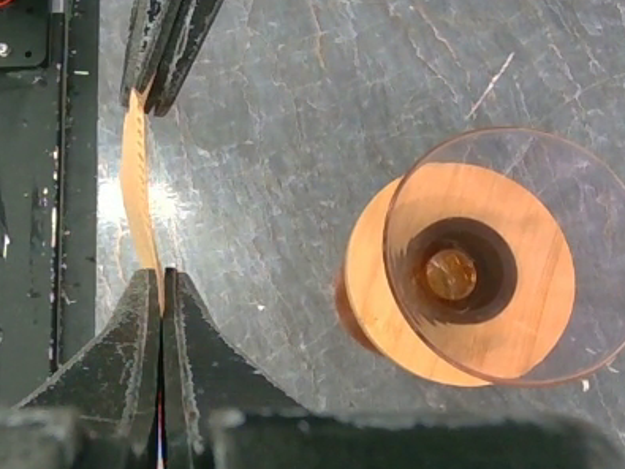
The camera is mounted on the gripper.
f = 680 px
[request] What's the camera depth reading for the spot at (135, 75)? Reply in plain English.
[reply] About 14.1 centimetres.
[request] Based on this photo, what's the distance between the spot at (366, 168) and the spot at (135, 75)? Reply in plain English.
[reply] My estimate is 41.2 centimetres.
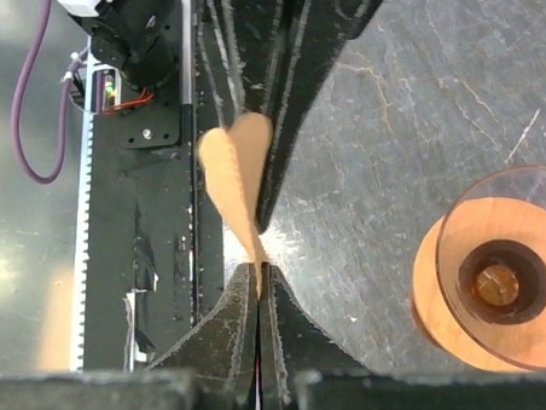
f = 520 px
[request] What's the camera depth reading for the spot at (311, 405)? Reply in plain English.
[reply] About 3.4 centimetres.
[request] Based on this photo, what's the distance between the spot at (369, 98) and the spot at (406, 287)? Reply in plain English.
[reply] My estimate is 20.4 centimetres.
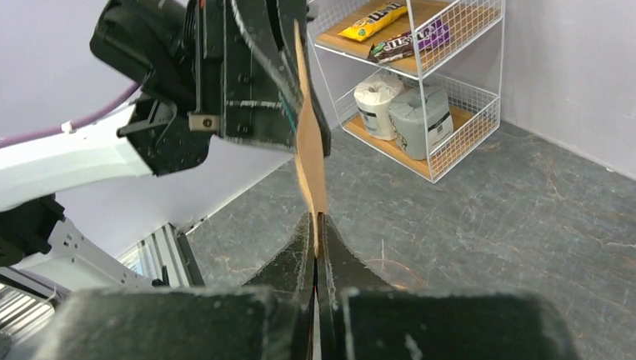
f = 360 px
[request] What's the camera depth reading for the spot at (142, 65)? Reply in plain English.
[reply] About 26.4 centimetres.
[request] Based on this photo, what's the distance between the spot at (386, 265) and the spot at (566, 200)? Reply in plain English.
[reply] My estimate is 32.1 centimetres.
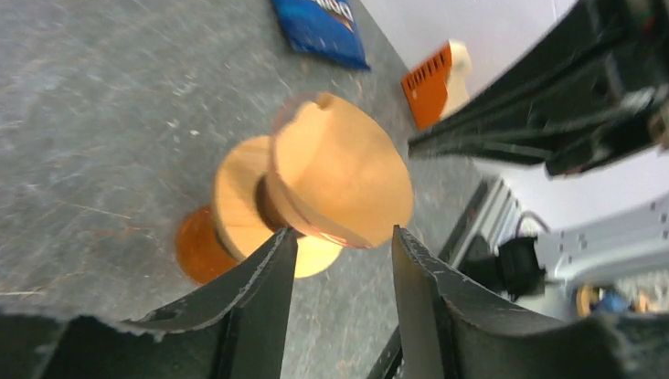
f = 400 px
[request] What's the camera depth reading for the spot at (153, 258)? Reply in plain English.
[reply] About 37.7 centimetres.
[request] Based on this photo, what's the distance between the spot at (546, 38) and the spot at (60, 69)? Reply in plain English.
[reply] My estimate is 42.3 centimetres.
